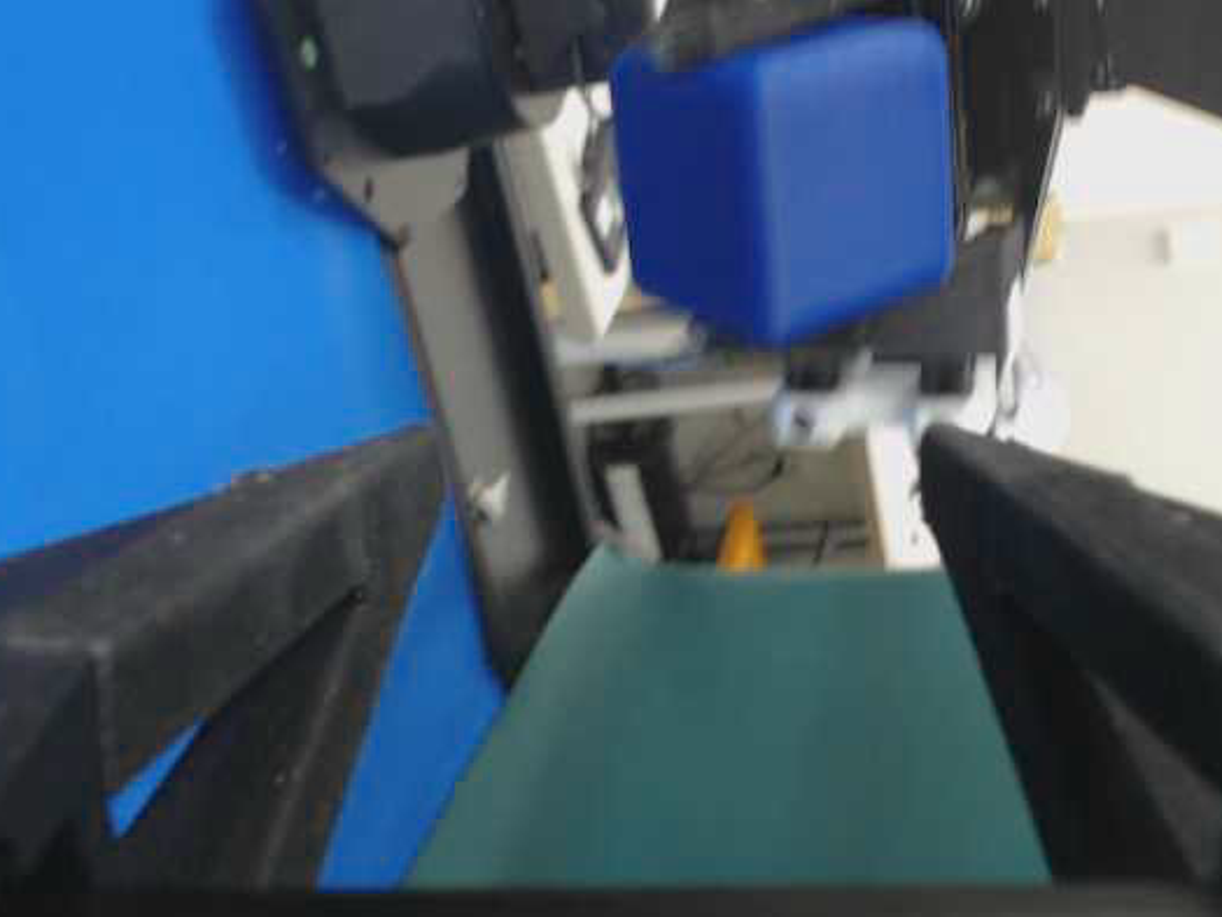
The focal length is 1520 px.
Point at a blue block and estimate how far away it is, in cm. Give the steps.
Position in the image: (787, 171)
Edge pixels: (628, 209), (951, 162)
Apparent size = sqrt((951 - 628)**2 + (209 - 162)**2) = 326 px
True size ~ 5.1 cm
Distance from the camera = focal length * true size / apparent size = 1520 * 5.1 / 326 = 23.8 cm
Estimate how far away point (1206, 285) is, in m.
3.35
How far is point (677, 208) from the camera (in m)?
0.23
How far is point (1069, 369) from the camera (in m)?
3.45
